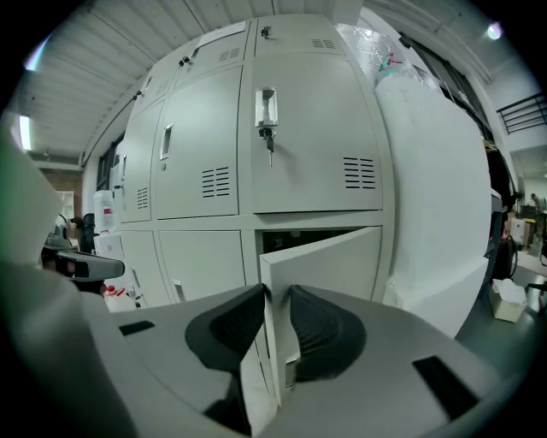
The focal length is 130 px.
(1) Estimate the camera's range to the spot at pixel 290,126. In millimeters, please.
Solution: 211 mm.
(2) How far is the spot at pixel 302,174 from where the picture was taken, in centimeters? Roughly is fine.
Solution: 22 cm.
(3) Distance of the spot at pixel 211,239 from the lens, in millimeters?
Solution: 269 mm.
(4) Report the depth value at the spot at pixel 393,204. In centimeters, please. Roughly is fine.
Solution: 21 cm.
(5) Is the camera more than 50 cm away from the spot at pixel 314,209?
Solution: No.
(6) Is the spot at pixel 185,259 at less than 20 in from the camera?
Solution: Yes.
